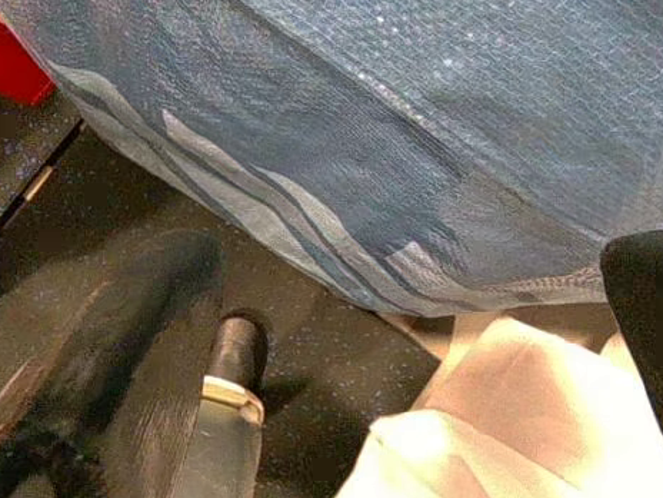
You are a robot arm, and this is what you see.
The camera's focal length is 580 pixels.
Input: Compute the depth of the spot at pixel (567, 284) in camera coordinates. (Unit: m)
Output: around 0.22 m
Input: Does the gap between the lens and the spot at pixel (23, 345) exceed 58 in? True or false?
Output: false
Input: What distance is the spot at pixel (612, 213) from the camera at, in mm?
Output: around 163 mm
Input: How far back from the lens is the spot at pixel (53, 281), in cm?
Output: around 63 cm
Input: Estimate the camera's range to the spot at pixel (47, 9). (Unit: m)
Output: around 0.25 m
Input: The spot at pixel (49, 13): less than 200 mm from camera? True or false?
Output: false
